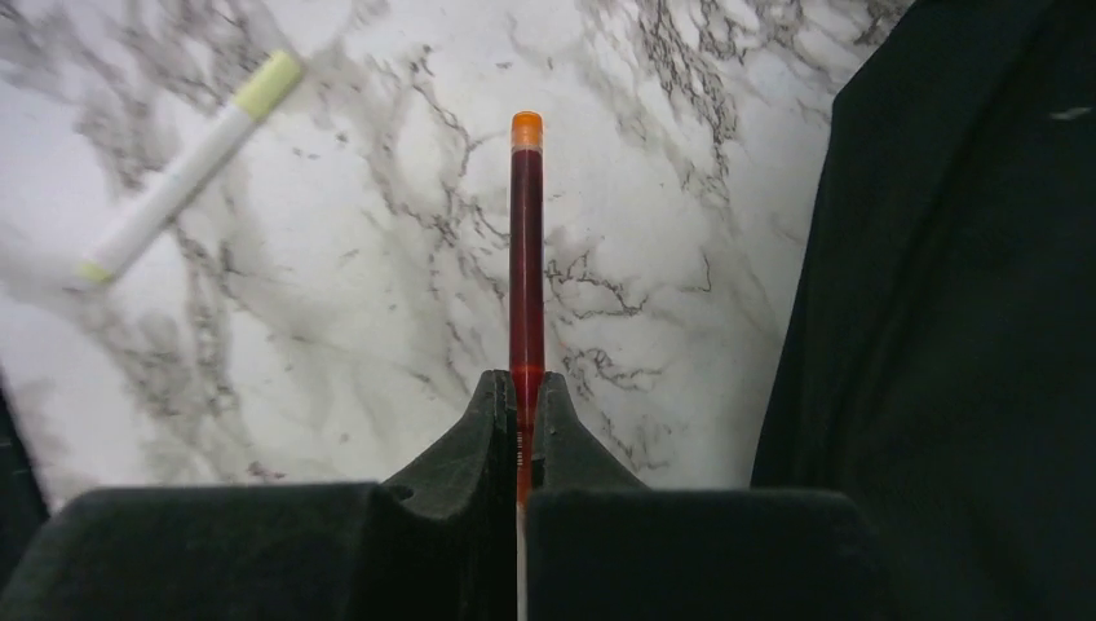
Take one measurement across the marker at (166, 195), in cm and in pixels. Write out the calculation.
Physical size ≈ 13.2 cm
Endpoints: (80, 288), (294, 59)
Apparent size = √((294 - 80)² + (288 - 59)²) = 313 px
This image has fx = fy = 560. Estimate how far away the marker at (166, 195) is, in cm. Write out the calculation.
Distance = focal length · physical size / apparent size = 560 · 13.2 / 313 = 23.6 cm
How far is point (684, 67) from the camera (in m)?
0.230
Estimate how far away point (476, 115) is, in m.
0.234
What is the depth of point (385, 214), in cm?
22.7
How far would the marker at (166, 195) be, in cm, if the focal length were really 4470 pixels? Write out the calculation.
Distance = focal length · physical size / apparent size = 4470 · 13.2 / 313 = 188.5 cm
